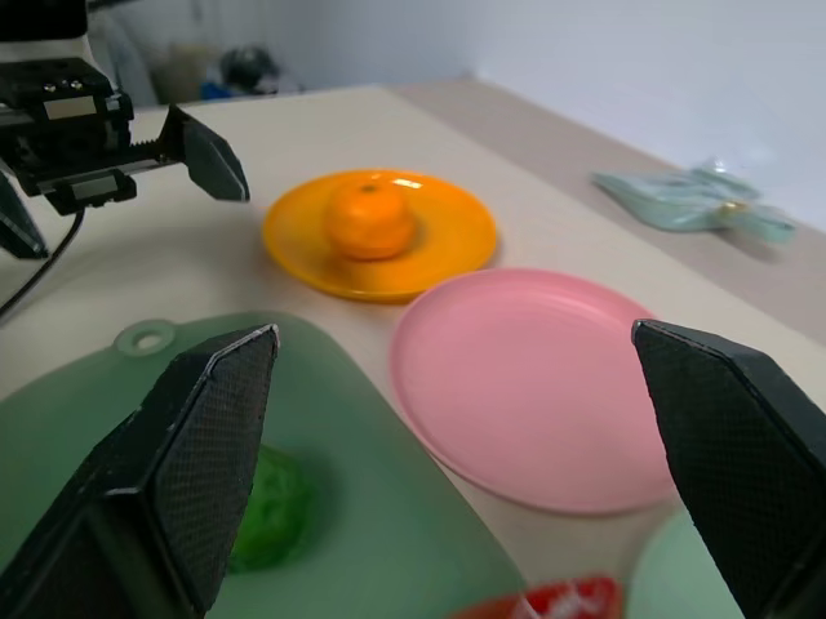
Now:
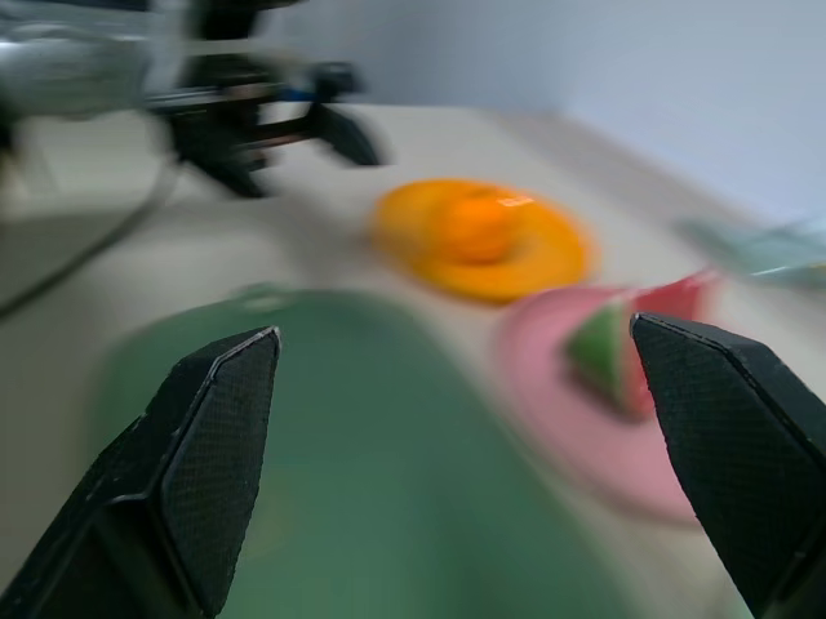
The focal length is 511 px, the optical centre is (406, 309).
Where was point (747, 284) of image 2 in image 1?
[661, 235]
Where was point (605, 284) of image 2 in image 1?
[516, 261]
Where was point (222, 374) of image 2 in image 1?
on the gripper
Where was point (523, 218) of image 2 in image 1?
[430, 201]
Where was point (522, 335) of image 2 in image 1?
[428, 332]
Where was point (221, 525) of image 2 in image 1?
on the gripper
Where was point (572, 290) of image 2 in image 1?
[480, 273]
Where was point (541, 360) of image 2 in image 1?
[448, 356]
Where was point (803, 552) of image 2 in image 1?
on the gripper
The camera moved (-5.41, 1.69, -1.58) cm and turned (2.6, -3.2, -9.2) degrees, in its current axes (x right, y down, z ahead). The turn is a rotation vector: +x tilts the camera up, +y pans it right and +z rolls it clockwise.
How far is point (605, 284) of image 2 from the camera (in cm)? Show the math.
Same point in image 1: (516, 261)
Lens distortion: small
Corrected for the turn = (516, 261) rotated by (-2.6, 3.2, 9.2) degrees = (550, 304)
Shift in x = 550 - 605 = -55 px
Pixels from centre = 550 - 406 = 144 px
Depth = (focal length × move right - pixels from centre × move ahead) / shift = (511 × (-5.41) - 144 × (-1.58)) / (-55) = (-2764.51 - (-227.52)) / (-55) = -2536.99 / (-55) = 46.1 cm
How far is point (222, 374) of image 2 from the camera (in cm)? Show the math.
Same point in image 1: it moves with the camera, so can't triangulate
Depth ≈ 7.4 cm
